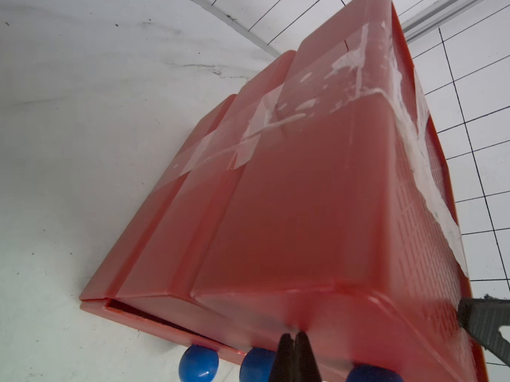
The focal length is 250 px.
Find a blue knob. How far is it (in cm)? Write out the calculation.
Position in the image: (199, 367)
Edges: (179, 363), (216, 374)
Size in the image = √((216 − 179)² + (374 − 363)²) = 39 px
Actual size ≈ 3.0 cm
Distance from the camera = focal length × actual size / size in the image = 250 × 3.0 / 39 = 19.2 cm
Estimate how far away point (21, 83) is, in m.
0.182
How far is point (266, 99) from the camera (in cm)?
16.3
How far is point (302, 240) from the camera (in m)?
0.073
